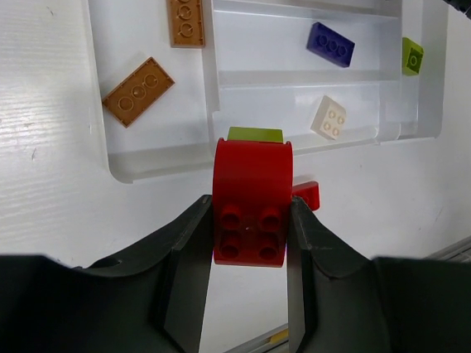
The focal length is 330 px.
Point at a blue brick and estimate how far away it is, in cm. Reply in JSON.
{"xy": [326, 43], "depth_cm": 39.2}
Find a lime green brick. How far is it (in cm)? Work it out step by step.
Pixel: (412, 51)
Edges: (413, 41), (413, 74)
Size in the image = 74 - 41 = 33 px
Real size: about 4.6 cm
Distance = focal length * real size / size in the image = 330 * 4.6 / 33 = 46.0 cm
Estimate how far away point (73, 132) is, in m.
0.288
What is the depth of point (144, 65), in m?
0.299
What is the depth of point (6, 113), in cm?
26.3
